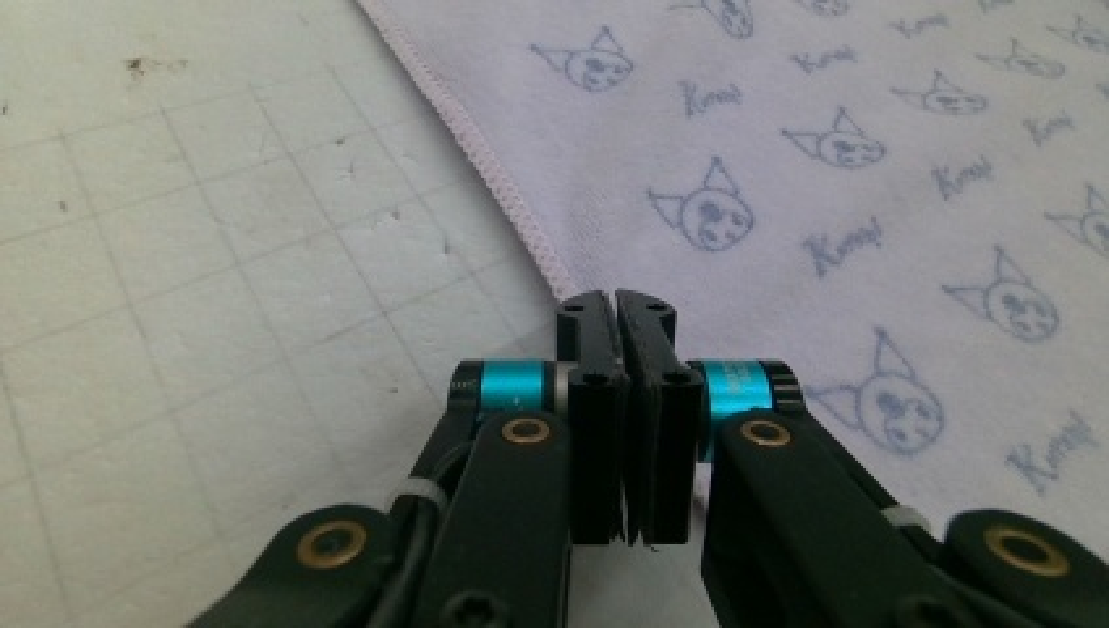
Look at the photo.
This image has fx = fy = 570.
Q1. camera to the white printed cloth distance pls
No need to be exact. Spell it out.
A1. sixteen centimetres

